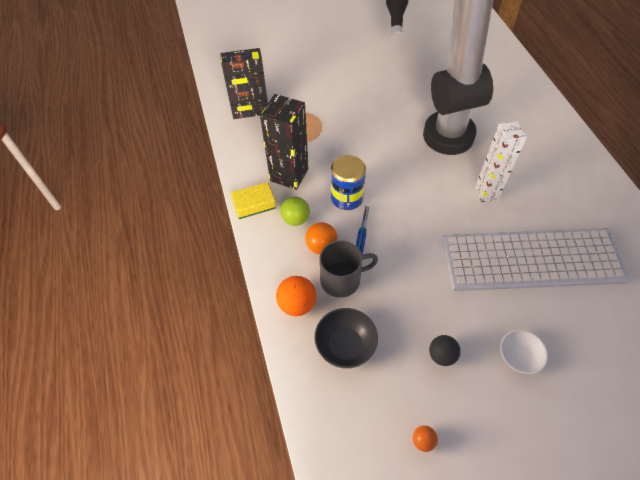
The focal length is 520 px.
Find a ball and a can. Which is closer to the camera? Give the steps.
Ball: at (425, 438), depth: about 86.2 cm
Can: at (347, 182), depth: about 108.0 cm
Comparison: 86.2 < 108.0
Answer: ball
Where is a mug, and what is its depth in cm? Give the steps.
Location: (342, 264)
Edges: (330, 294), (354, 245)
Size in pixels = sqrt((354 - 330)^2 + (294 - 245)^2) = 55 px
True size: about 11.0 cm
Distance from the camera = focal length * true size / size in pixels = 520 * 11.0 / 55 = 104.0 cm
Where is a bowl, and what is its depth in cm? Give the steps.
Location: (523, 351)
Edges: (501, 352), (546, 352)
Size in pixels = 546 - 501 = 45 px
True size: about 8.1 cm
Distance from the camera = focal length * true size / size in pixels = 520 * 8.1 / 45 = 93.6 cm
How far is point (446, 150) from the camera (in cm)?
123.7
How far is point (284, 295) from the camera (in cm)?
98.2
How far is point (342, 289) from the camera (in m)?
1.02
